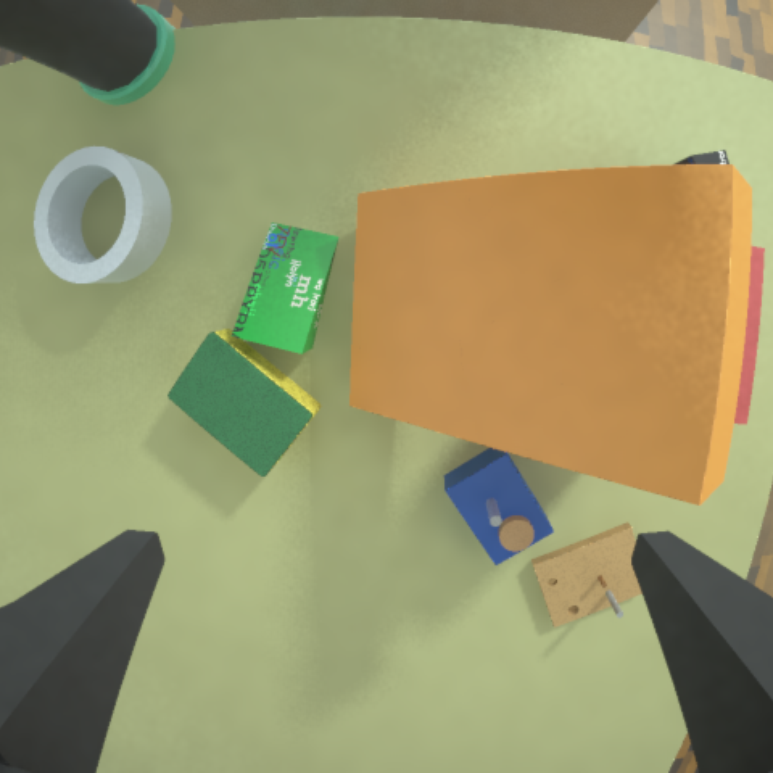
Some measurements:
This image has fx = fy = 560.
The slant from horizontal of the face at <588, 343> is 43 deg.
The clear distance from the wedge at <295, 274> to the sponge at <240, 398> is 6 millimetres.
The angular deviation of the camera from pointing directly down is 11 deg.
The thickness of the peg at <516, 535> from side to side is 25 millimetres.
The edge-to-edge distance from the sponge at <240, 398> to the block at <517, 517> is 108 millimetres.
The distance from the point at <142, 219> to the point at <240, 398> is 149 millimetres.
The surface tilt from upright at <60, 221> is 0 deg.
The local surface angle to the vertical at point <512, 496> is 90 deg.
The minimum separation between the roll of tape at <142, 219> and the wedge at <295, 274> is 84 millimetres.
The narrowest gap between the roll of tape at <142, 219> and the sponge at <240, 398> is 84 millimetres.
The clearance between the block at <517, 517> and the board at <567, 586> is 29 millimetres.
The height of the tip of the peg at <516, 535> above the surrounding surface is 9 millimetres.
